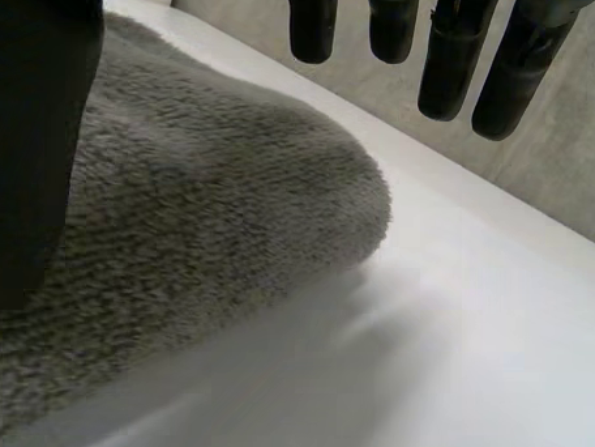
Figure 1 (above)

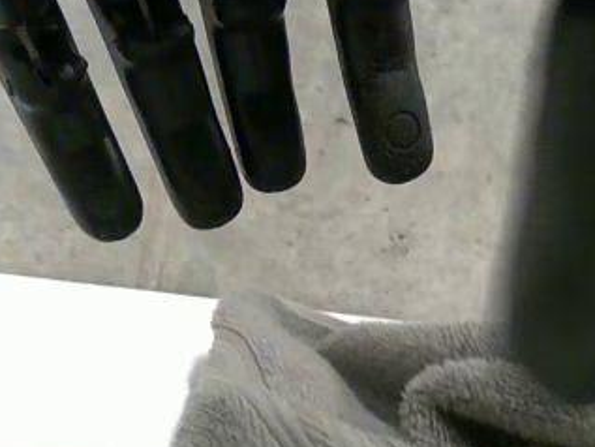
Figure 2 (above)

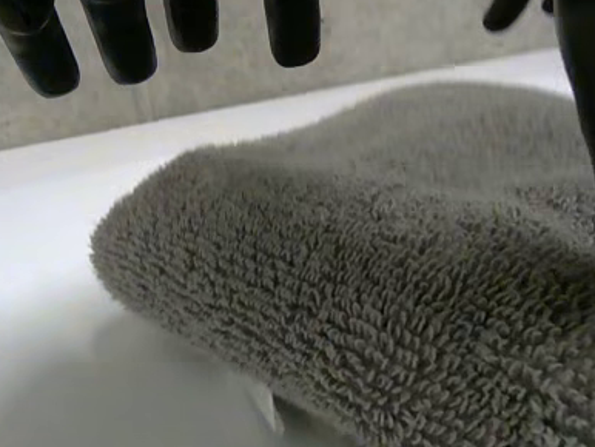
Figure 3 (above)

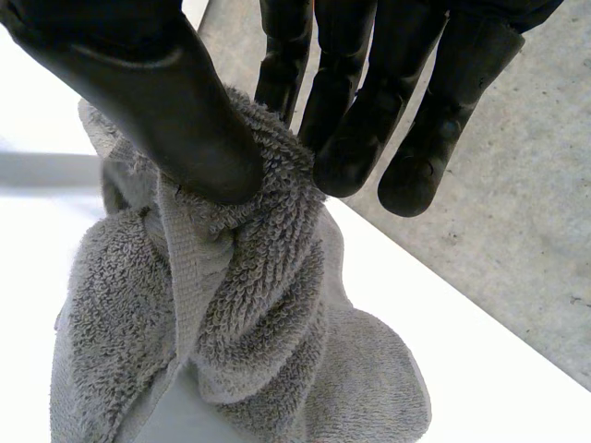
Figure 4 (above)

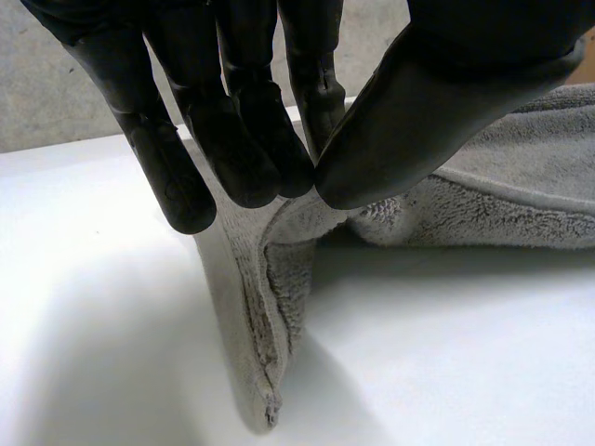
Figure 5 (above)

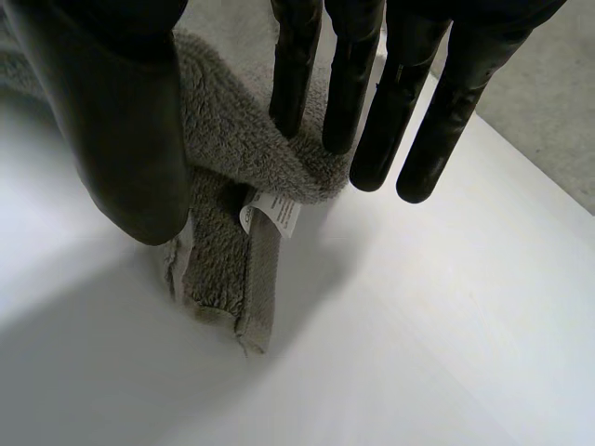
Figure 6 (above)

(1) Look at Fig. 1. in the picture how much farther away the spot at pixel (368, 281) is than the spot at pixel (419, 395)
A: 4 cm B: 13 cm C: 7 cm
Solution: C
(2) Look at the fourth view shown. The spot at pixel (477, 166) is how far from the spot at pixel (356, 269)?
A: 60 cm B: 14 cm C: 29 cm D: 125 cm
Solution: C
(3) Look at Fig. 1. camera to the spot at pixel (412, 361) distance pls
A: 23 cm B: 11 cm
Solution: A
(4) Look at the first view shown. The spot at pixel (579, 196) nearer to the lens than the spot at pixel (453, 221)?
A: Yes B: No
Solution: B
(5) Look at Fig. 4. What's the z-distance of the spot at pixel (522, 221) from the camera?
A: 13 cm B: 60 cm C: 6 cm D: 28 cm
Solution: B
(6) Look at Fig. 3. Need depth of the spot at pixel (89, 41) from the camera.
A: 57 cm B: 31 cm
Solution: A
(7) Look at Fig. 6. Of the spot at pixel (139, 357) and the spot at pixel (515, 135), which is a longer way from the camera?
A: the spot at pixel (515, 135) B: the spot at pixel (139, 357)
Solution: A
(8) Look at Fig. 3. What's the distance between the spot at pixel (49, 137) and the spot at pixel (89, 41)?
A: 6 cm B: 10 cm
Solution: B
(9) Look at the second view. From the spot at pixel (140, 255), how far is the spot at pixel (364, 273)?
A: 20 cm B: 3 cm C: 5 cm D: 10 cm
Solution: A
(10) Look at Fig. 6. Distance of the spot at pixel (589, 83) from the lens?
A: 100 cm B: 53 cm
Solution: B
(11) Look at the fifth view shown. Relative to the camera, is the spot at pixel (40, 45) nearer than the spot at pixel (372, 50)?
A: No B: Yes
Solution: B
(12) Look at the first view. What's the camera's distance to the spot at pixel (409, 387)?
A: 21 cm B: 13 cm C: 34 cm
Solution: A
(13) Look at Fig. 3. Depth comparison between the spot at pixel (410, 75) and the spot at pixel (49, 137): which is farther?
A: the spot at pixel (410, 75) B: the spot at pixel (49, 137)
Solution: A
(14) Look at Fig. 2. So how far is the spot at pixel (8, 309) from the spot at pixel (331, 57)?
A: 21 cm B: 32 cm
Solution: B
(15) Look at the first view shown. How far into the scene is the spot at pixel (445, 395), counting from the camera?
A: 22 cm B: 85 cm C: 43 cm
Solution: A
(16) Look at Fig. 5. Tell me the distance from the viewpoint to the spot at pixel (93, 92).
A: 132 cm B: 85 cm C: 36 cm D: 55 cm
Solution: D
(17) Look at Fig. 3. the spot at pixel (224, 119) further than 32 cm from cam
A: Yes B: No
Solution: A
